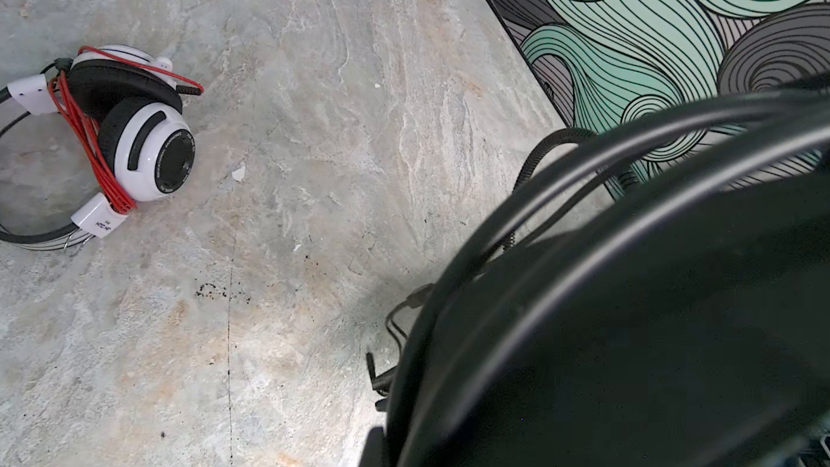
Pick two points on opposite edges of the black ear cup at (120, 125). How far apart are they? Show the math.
Real span ≈ 6.2 cm
Edge pixels: (103, 155), (138, 97)
Span in the image = √((138 − 103)² + (155 − 97)²) = 68 px
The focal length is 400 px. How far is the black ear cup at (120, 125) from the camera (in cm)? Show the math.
Depth = focal length × real span ÷ span in the image = 400 × 6.2 ÷ 68 = 36.5 cm
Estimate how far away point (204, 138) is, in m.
0.495
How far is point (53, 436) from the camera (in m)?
0.358
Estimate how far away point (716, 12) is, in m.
0.561
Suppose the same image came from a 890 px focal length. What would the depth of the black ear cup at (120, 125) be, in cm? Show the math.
Depth = focal length × real span ÷ span in the image = 890 × 6.2 ÷ 68 = 81.1 cm
